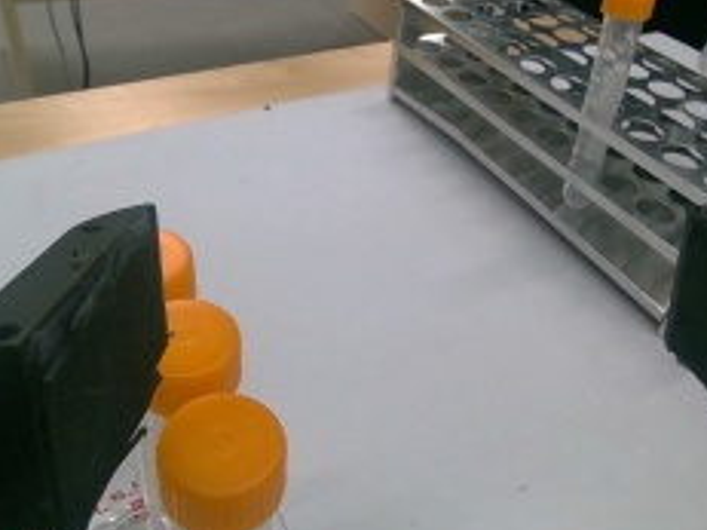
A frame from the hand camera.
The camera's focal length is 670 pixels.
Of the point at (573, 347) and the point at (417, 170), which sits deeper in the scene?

the point at (417, 170)

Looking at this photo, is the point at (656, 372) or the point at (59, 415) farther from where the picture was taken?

the point at (656, 372)

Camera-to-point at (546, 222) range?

36.5 centimeters

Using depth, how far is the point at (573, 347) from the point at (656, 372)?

3.6 centimeters

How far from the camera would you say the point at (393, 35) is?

222.6 centimeters

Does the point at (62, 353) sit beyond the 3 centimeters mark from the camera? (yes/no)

yes

